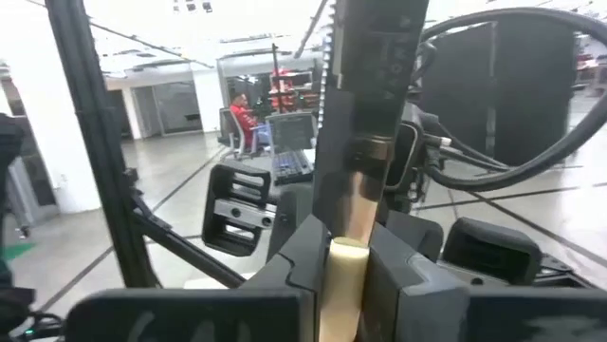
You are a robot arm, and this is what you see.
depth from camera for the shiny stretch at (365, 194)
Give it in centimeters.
7.9 cm.
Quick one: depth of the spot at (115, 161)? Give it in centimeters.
44.1 cm.
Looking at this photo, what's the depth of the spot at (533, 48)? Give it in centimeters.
321.3 cm.
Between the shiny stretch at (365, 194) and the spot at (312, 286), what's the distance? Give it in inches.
1.1 in.
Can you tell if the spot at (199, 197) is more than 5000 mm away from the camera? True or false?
False.
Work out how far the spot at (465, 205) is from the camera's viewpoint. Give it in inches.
119.5 in.
